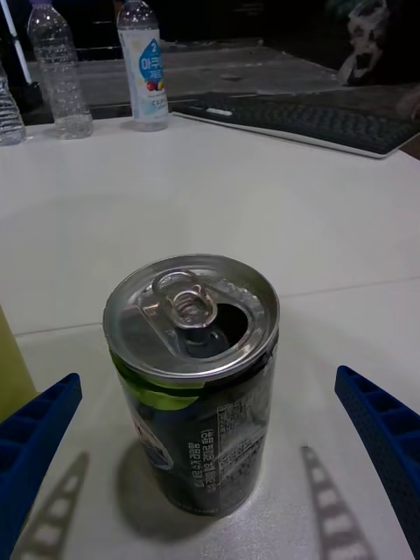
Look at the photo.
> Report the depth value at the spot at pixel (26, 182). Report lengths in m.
Around 0.461 m.
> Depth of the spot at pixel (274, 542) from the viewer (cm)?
Around 14.1 cm.
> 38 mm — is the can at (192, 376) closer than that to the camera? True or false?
False.
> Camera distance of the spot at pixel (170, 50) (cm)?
Approximately 542.4 cm.
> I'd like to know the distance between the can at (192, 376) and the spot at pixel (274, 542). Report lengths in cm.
My estimate is 10.6 cm.
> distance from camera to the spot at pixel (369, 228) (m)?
Approximately 0.330 m.
